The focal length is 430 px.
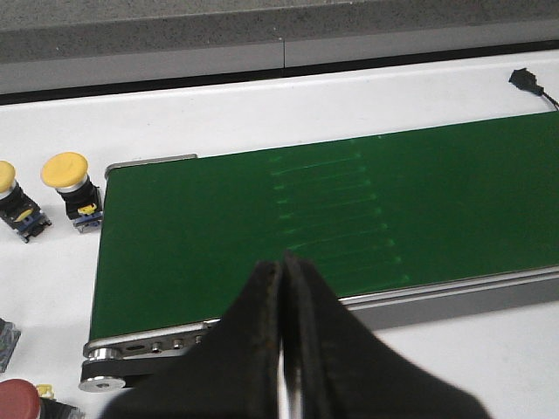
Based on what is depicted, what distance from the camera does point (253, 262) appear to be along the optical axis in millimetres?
315

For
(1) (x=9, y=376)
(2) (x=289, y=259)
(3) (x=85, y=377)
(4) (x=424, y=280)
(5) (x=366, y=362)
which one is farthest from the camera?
(1) (x=9, y=376)

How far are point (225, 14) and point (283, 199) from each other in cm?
24.6

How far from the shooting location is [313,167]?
370mm

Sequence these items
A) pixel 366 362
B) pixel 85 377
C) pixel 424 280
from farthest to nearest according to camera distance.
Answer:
pixel 424 280 → pixel 85 377 → pixel 366 362

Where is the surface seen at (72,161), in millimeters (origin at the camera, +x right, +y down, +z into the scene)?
(-178, -25, 371)

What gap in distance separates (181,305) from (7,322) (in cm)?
15.4

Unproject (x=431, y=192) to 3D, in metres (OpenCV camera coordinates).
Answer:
(0.123, 0.002, 0.351)

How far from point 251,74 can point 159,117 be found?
13.2cm

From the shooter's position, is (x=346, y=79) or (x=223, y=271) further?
(x=346, y=79)

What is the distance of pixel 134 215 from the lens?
342 millimetres

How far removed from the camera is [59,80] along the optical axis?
1.714 ft

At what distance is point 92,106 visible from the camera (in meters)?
0.52

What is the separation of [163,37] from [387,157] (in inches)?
11.49

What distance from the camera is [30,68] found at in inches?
19.73

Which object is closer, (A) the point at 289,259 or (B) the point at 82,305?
(A) the point at 289,259

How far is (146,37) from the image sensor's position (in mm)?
486

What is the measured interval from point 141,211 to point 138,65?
0.25 metres

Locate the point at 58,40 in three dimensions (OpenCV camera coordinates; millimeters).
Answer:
(-243, -164, 474)

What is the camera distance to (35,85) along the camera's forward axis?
52.4 cm

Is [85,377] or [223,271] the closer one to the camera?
[85,377]

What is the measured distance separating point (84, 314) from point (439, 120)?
42.0 cm

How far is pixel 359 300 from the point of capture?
0.982 ft
